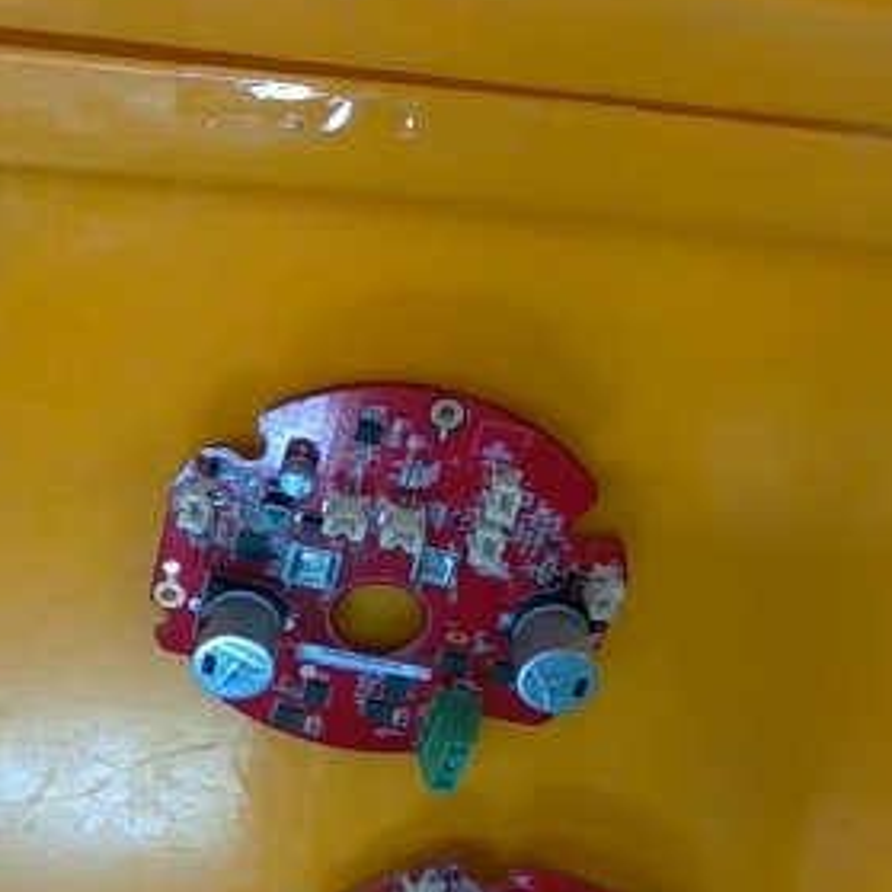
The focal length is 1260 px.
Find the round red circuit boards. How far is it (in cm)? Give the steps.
Pixel: (375, 564)
Edge pixels: (170, 498), (602, 638)
Size in pixels = sqrt((602 - 170)^2 + (638 - 498)^2) = 454 px
True size: about 9.1 cm
Distance = focal length * true size / size in pixels = 1260 * 9.1 / 454 = 25.3 cm
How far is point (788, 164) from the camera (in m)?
0.169
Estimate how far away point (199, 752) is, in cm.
27.6
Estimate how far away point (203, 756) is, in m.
0.276
